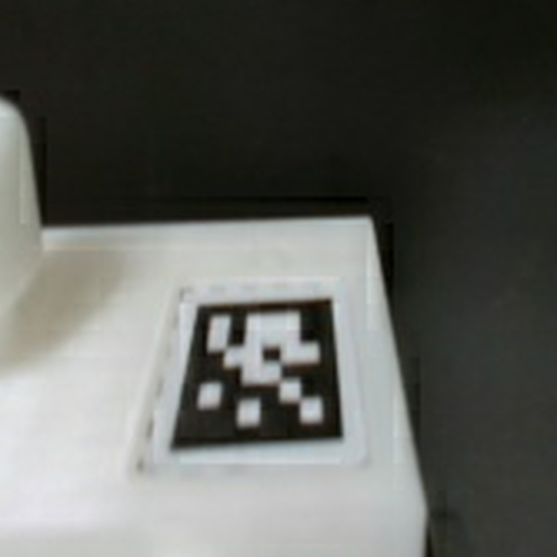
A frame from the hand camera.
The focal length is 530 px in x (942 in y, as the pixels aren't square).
### Which is nearer to us in this shot, point (x=61, y=308) or point (x=101, y=131)?
Pretty sure it's point (x=61, y=308).

### Which is nearer to us in this shot, point (x=255, y=325) or point (x=511, y=261)?
Pretty sure it's point (x=255, y=325).

### Let me know the depth of point (x=511, y=61). (Unit: cm)
9.1 centimeters.

### Are the camera and point (x=305, y=155) more than 4.8 centimeters apart? Yes or no?
Yes.

### What distance is point (x=151, y=225) from the camera at? (Unit: cm)
Looks like 11.0 centimeters.

